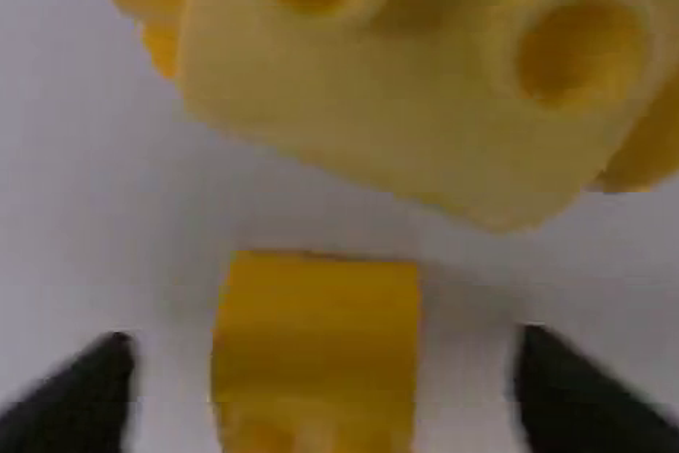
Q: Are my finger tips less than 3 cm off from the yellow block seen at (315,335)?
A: Yep
